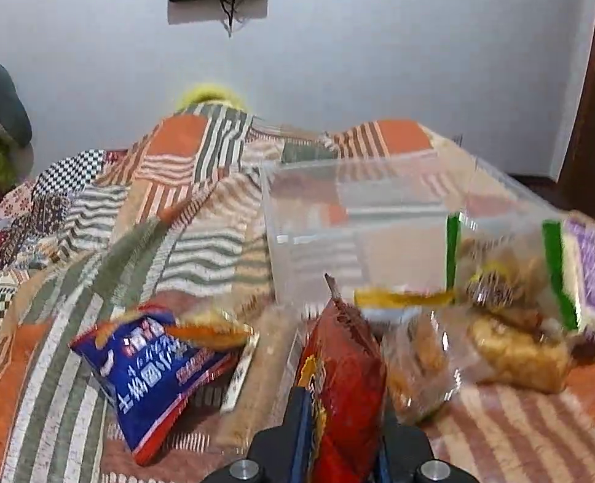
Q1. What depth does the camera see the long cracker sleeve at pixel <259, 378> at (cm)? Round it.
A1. 21

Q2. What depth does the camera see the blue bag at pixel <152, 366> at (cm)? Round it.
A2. 22

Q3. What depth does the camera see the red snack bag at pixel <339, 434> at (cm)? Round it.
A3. 8

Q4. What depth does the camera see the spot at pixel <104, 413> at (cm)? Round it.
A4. 23

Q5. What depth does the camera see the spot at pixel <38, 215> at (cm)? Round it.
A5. 87

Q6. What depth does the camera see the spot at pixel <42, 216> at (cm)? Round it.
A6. 88

